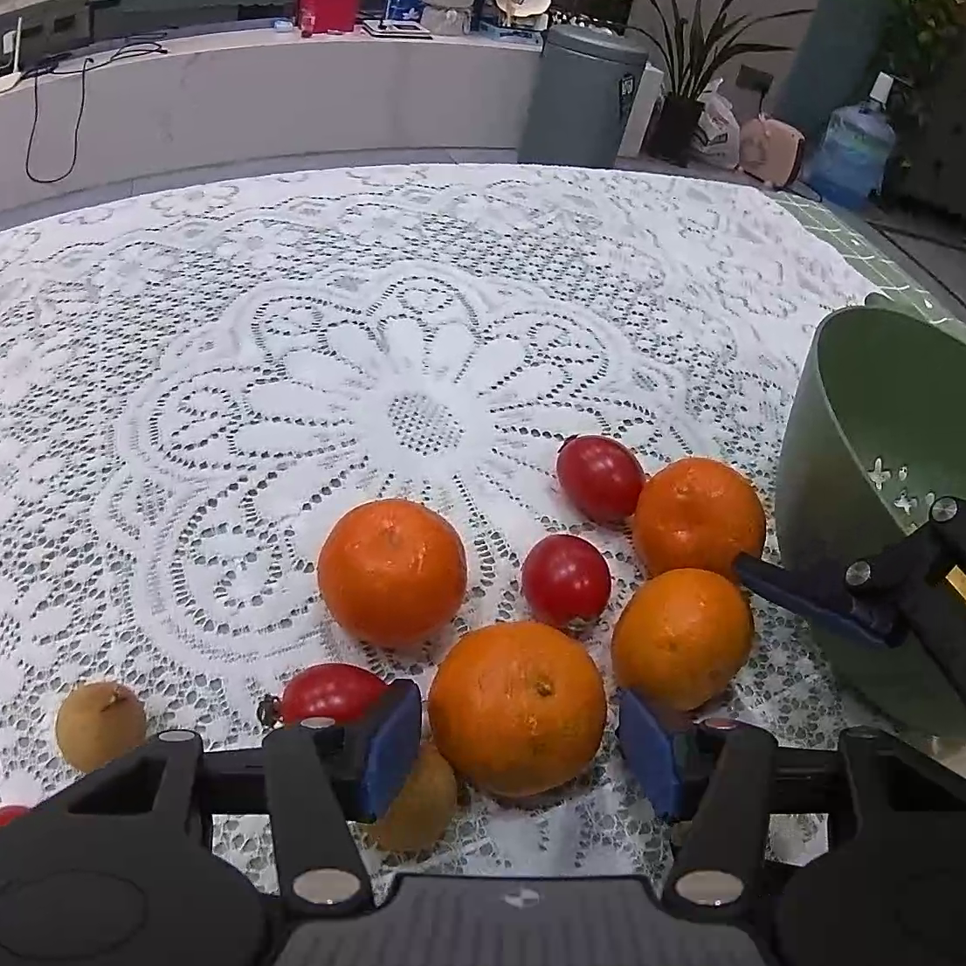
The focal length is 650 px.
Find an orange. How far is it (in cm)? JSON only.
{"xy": [514, 693], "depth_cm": 15.6}
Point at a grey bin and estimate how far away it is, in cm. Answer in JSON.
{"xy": [587, 83], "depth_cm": 125.7}
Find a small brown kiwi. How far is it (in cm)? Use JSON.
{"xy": [102, 721], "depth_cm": 14.2}
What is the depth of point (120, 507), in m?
0.206
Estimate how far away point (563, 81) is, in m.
1.277
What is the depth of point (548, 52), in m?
1.257
